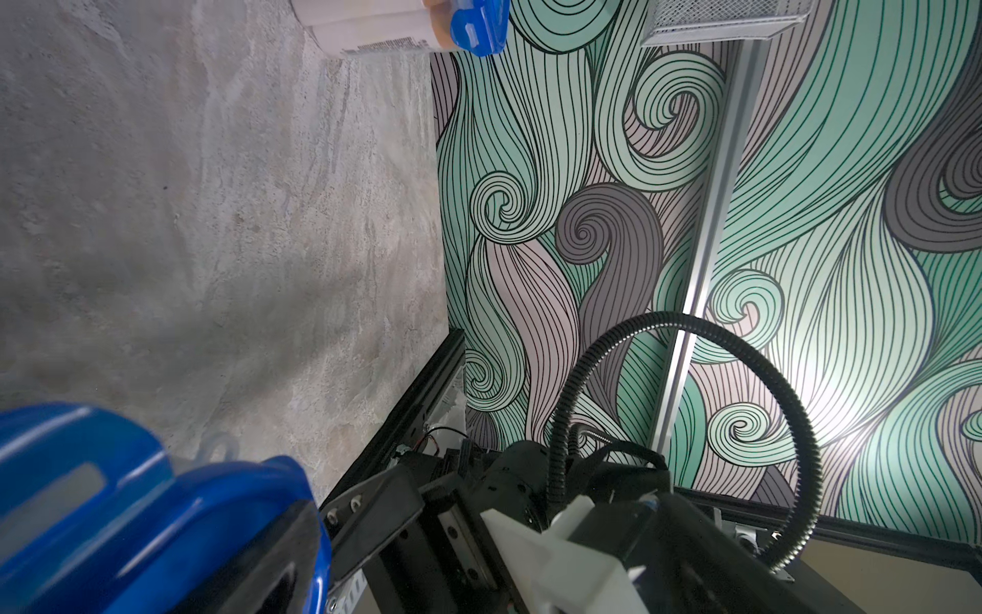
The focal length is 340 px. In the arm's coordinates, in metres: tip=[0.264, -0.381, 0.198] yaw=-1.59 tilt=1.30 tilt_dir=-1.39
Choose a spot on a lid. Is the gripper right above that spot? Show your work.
Lid: at (478, 24)
Going straight down, the gripper lands at: (47, 405)
Gap right in the image ≈ 0.181 m
Gap up in the image ≈ 0.185 m
Image right, in the arm's axes = (cos(yaw), sin(yaw)) = (cos(-1.59), sin(-1.59)) = (-0.019, -1.000)
Image up, in the arm's axes = (-sin(yaw), cos(yaw)) = (1.000, -0.019)
Move = gap right * image right + gap up * image up = 0.181 * (-0.019, -1.000) + 0.185 * (1.000, -0.019) = (0.182, -0.185) m
Goal = tip + move = (0.264, -0.381) + (0.182, -0.185) = (0.446, -0.566) m
Distance to move = sqrt(0.182^2 + (-0.185)^2) = 0.260 m
Lined up (within 0.02 m)? 0.260 >= 0.02, so no
